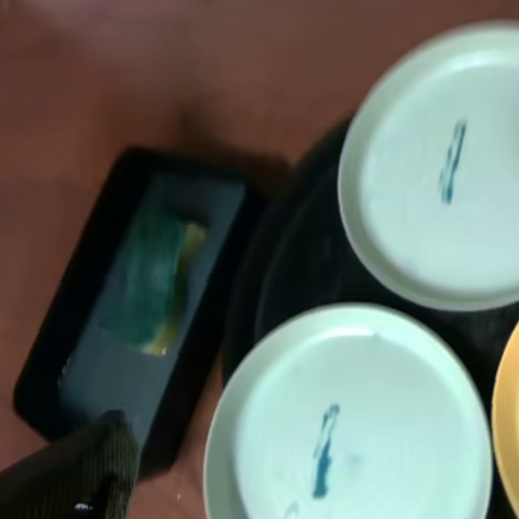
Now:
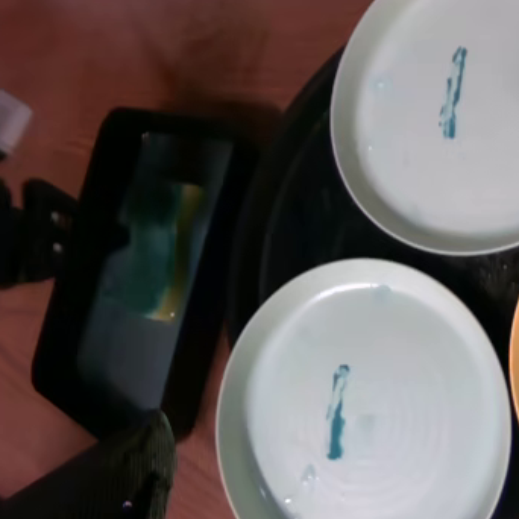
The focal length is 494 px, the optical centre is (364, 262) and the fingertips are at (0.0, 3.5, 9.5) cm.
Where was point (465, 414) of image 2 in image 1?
[447, 459]
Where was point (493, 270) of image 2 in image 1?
[481, 326]
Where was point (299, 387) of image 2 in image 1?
[289, 425]
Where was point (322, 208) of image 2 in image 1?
[322, 256]
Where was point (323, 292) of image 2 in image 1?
[319, 334]
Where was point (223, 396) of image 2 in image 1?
[214, 429]
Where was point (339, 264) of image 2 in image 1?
[336, 308]
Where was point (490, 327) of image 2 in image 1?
[476, 376]
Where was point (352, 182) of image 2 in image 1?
[354, 233]
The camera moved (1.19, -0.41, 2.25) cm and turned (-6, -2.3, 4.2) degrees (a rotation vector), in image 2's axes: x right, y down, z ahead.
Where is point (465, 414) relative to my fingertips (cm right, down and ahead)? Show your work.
Same point in image 1: (447, 459)
Lens distortion: small
Without the rotation = (447, 459) rotated by (6, 2.3, -4.2) degrees = (476, 396)
Shift in y = 396 − 414 = -18 px
Pixels from centre = 396 − 262 = 134 px
Depth = (focal length × move down − pixels from centre × move ahead) ÷ shift = (494 × (-0.41) − 134 × 2.25) ÷ (-18) = (-202.54 − 301.5) ÷ (-18) = -504.04 ÷ (-18) = 28.0 cm
Right of the camera = (x − centre x) × depth ÷ focal length = (465 − 364) × 28.0 ÷ 494 = 5.7 cm
Down from the camera = (y − centre y) × depth ÷ focal length = (414 − 262) × 28.0 ÷ 494 = 8.6 cm
Offset = (right, down, depth) − fingertips = (5.7, 8.6, 28.0) − (0.0, 3.5, 9.5) = (5.7, 5.1, 18.5) cm
If I closed now, would that point be between the fingertips? no
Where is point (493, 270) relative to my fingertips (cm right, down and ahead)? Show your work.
Same point in image 1: (481, 326)
Lens distortion: small, but there's too little parallax to triangulate reliably
Depth by eye ≈ 28.1 cm
Right of the camera = (x − centre x) × depth ÷ focal length = (493 − 364) × 28.1 ÷ 494 = 7.3 cm
Down from the camera = (y − centre y) × depth ÷ focal length = (270 − 262) × 28.1 ÷ 494 = 0.5 cm
Offset = (right, down, depth) − fingertips = (7.3, 0.5, 28.1) − (0.0, 3.5, 9.5) = (7.3, -3.0, 18.6) cm
If I closed now, would that point be between the fingertips? no
